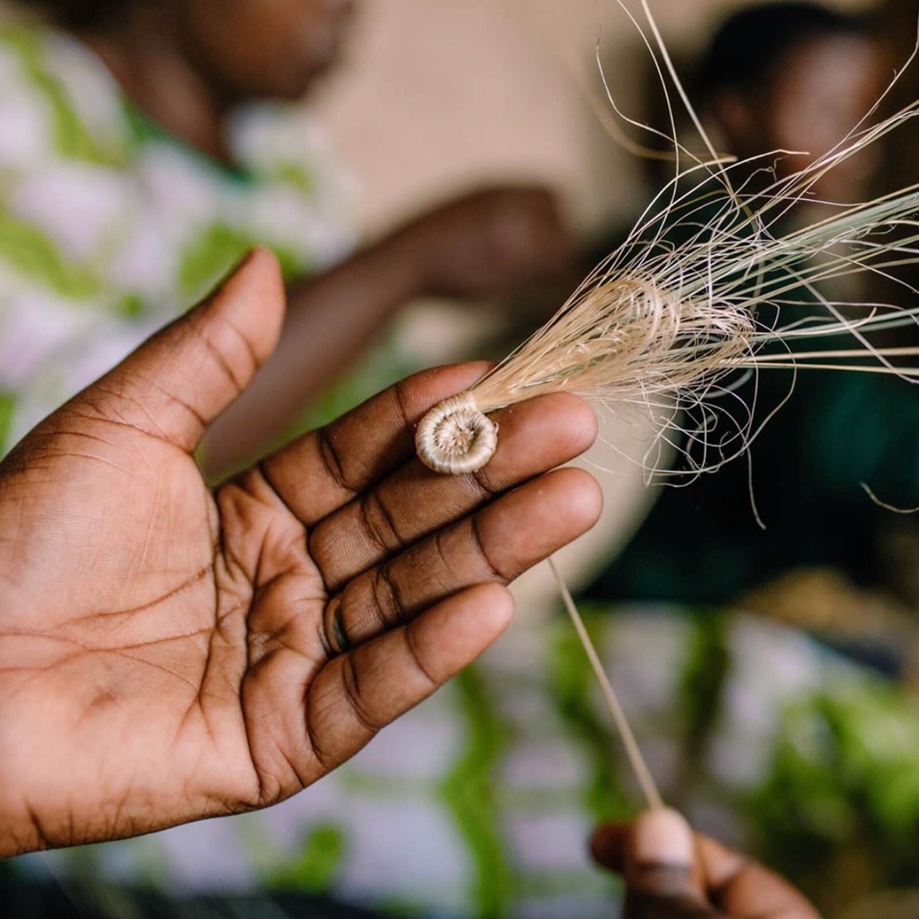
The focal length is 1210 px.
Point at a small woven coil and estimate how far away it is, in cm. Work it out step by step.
Pixel: (456, 436)
Opposite edges: (418, 453), (491, 421)
Size in the image = √((491 − 418)² + (453 − 421)²) = 80 px
True size ≈ 2.0 cm
Distance = focal length × true size / size in the image = 1210 × 2.0 / 80 = 30.2 cm
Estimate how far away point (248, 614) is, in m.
0.325
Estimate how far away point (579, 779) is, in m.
0.439
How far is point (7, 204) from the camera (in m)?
0.434
